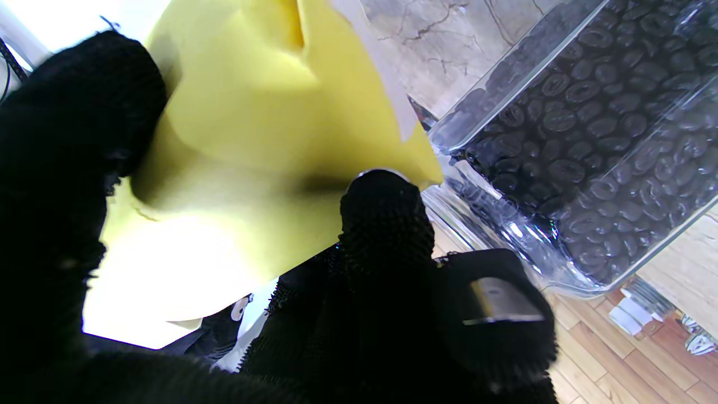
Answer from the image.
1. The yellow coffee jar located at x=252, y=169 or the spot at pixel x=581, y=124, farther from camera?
spot at pixel x=581, y=124
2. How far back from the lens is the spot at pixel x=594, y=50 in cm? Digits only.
12.0
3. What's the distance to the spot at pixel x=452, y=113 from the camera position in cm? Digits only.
16.7
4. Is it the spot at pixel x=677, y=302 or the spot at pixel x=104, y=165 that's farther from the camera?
spot at pixel x=677, y=302
